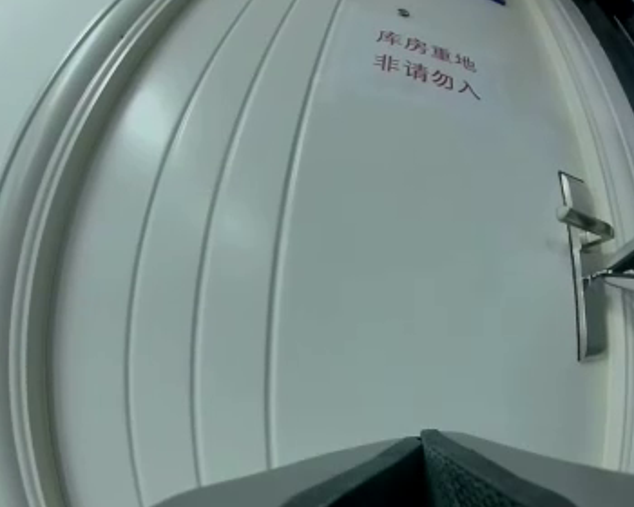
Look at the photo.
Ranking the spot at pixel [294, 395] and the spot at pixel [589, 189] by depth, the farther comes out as the spot at pixel [589, 189].
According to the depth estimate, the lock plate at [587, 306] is 27.3 cm from the camera.
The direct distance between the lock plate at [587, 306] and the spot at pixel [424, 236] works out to 29.4 cm.
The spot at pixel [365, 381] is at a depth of 26.4 cm.
